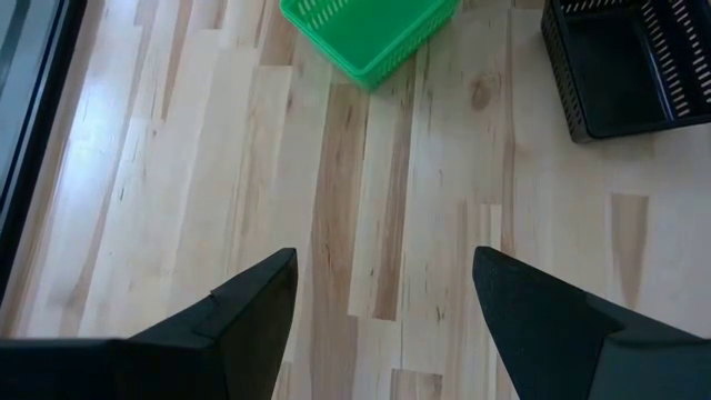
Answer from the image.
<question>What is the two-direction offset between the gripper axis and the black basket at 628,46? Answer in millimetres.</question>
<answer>Move the gripper 252 mm right and 81 mm up.</answer>
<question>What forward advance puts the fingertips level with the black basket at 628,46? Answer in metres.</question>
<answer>About 0.282 m along the axis.</answer>
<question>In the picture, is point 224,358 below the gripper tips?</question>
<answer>Yes.</answer>
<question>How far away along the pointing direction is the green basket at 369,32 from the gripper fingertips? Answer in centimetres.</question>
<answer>Something like 32.6 cm.</answer>
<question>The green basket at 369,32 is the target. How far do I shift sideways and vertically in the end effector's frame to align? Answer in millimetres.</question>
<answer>The sideways and vertical offset from the gripper's axis to the green basket at 369,32 is 1 mm right and 96 mm up.</answer>
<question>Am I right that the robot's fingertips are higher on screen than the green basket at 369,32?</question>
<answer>No.</answer>
